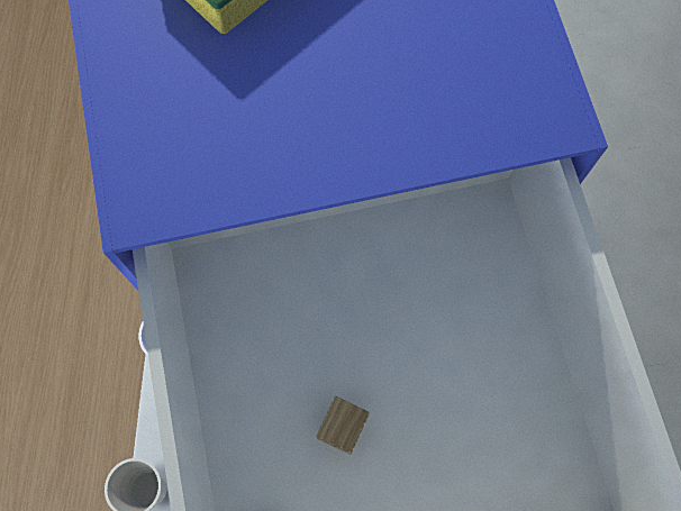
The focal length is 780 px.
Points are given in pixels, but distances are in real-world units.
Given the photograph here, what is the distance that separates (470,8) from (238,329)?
0.287 m

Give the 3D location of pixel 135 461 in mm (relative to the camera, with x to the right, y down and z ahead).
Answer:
(-246, 247, 938)

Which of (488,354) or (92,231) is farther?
(92,231)

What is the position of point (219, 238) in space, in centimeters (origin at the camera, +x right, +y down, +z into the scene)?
(-9.6, -1.3, 62.3)

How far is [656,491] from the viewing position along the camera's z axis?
47.9 cm

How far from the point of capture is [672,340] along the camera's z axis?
106.9cm

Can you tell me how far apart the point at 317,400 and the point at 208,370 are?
86 mm

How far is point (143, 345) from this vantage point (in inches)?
37.47

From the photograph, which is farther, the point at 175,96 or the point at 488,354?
the point at 488,354

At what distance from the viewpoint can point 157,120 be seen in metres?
0.491

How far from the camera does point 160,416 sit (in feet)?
1.536

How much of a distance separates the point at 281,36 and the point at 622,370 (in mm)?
305

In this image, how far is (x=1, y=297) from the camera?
172.8 cm

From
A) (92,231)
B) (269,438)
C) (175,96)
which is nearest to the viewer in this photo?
(175,96)

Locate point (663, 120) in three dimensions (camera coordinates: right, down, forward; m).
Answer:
(0.484, -0.202, 1.172)

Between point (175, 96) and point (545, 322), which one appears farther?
point (545, 322)

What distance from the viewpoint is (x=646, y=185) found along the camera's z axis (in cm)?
113.9

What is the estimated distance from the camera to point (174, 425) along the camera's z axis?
1.557ft

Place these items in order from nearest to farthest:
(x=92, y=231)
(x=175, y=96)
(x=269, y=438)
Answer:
(x=175, y=96)
(x=269, y=438)
(x=92, y=231)

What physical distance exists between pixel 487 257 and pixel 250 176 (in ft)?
0.745

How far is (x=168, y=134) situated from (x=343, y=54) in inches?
4.87

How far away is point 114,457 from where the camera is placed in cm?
162.2

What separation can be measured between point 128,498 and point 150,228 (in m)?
0.625
